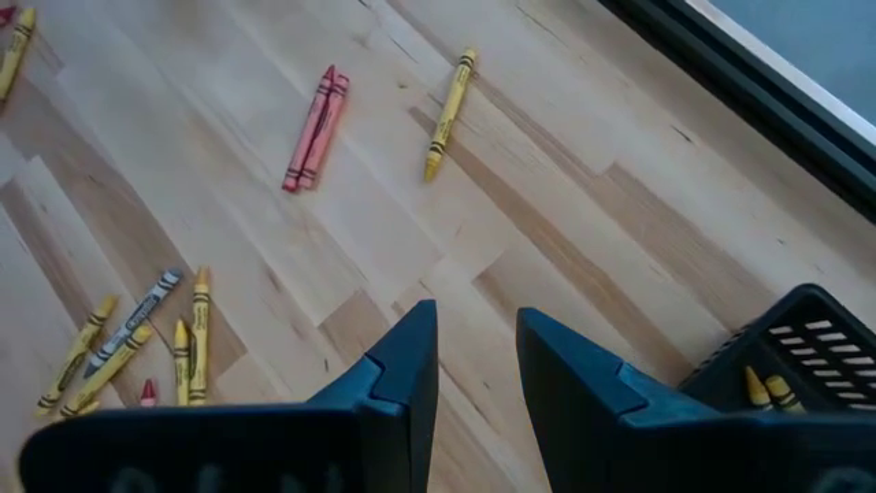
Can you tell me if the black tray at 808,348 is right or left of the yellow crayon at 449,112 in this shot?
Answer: right
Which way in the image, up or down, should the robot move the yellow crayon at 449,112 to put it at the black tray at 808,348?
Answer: down
